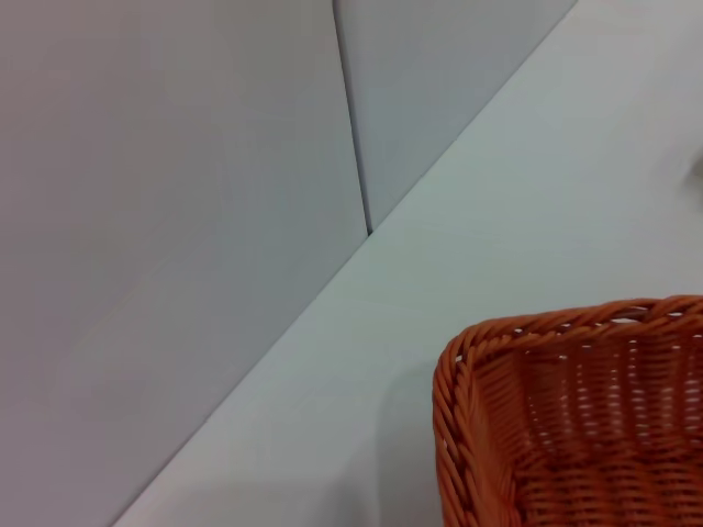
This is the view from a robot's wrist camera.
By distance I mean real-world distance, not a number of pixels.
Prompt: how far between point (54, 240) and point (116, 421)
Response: The vector from point (54, 240) to point (116, 421) has a length of 107 mm.

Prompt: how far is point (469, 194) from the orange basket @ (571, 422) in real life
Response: The estimated distance from point (469, 194) to the orange basket @ (571, 422) is 183 mm.

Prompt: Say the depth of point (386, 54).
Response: The distance from the camera to point (386, 54) is 381 mm.

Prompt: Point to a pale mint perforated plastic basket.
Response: I can't tell, because I don't see any pale mint perforated plastic basket.

